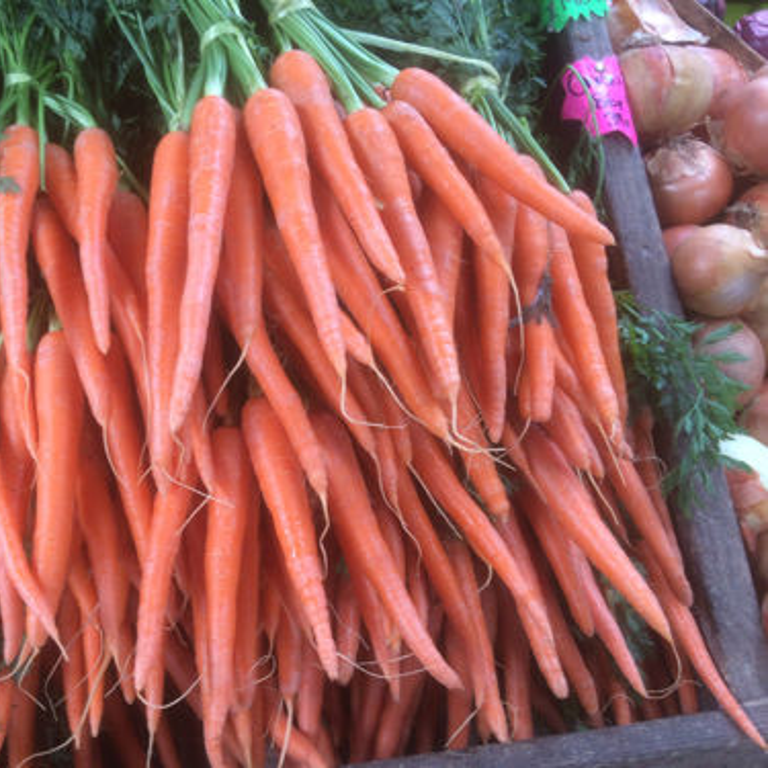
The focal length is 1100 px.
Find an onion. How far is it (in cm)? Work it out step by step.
Location: (666, 89)
Opposite edges: (656, 46), (676, 134)
Span in pixels = √((676 - 656)² + (134 - 46)²) = 90 px
Real span ≈ 6.8 cm
Depth = focal length · real span / span in pixels = 1100 · 6.8 / 90 = 83.1 cm
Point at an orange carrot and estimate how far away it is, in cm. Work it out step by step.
Location: (201, 238)
Opposite edges: (177, 431), (218, 99)
Span in pixels = √((218 - 177)² + (431 - 99)²) = 335 px
Real span ≈ 16.9 cm
Depth = focal length · real span / span in pixels = 1100 · 16.9 / 335 = 55.5 cm
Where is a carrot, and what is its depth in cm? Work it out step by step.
Location: (166, 287)
Opposite edges: (158, 484), (171, 132)
Span in pixels = √((171 - 158)² + (484 - 132)²) = 352 px
Real span ≈ 18.3 cm
Depth = focal length · real span / span in pixels = 1100 · 18.3 / 352 = 57.2 cm
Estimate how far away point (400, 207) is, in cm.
57.2
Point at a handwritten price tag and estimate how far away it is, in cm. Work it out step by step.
Location: (596, 97)
Opposite edges: (576, 62), (633, 142)
Span in pixels = √((633 - 576)² + (142 - 62)²) = 98 px
Real span ≈ 6.7 cm
Depth = focal length · real span / span in pixels = 1100 · 6.7 / 98 = 75.2 cm
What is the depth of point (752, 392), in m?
0.782
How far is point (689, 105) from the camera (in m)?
0.835
